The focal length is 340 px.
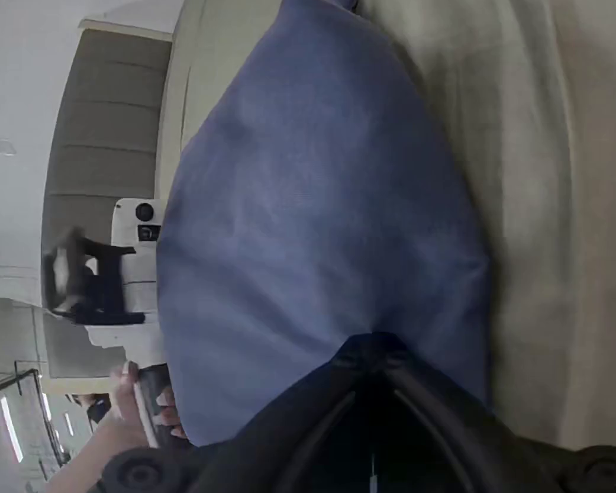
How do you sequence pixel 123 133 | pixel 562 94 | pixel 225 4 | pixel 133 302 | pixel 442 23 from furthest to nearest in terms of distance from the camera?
pixel 123 133 > pixel 225 4 > pixel 133 302 > pixel 442 23 > pixel 562 94

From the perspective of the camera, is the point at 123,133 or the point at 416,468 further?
the point at 123,133

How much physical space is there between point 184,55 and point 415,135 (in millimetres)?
664

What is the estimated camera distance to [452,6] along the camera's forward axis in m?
0.078

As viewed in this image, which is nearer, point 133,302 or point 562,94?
point 562,94

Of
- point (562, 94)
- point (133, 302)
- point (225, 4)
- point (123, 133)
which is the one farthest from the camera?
point (123, 133)

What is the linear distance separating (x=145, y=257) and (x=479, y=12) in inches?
9.26

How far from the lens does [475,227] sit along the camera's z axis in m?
0.088

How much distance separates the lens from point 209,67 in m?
0.347

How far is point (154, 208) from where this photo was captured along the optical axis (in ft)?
0.805

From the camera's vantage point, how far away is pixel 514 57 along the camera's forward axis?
6.4cm

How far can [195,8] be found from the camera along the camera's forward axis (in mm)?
558

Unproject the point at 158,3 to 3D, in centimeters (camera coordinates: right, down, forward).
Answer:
(-57.3, -81.3, 91.2)

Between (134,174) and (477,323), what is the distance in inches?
41.17

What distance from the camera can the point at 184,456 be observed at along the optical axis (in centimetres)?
6.6

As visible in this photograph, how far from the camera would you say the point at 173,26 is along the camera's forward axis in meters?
1.026

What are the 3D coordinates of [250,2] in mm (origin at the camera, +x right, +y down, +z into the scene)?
(-61, -209, 242)

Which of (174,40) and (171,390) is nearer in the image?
(171,390)

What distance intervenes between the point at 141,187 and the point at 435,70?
101.2 centimetres

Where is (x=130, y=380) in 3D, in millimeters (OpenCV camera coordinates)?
(-149, 112, 245)

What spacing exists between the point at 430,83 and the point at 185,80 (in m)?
0.531

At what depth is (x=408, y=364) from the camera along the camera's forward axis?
0.083 meters

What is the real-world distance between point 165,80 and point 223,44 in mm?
833
